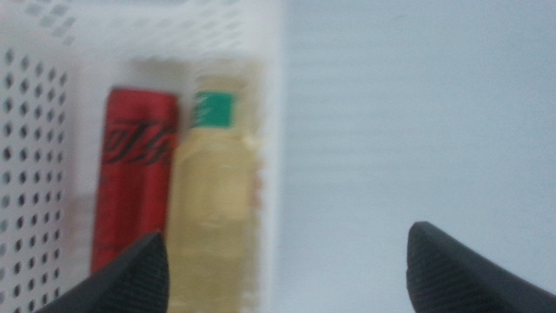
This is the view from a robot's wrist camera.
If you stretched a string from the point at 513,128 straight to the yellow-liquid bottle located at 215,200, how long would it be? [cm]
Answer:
About 28.1 cm
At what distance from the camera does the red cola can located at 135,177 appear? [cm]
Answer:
About 29.0 cm
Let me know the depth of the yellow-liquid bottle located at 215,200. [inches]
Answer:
About 11.9 in
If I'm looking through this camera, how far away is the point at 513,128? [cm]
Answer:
About 36.7 cm
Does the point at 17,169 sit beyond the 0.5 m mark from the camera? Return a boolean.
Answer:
False
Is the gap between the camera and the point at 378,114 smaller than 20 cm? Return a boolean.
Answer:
False
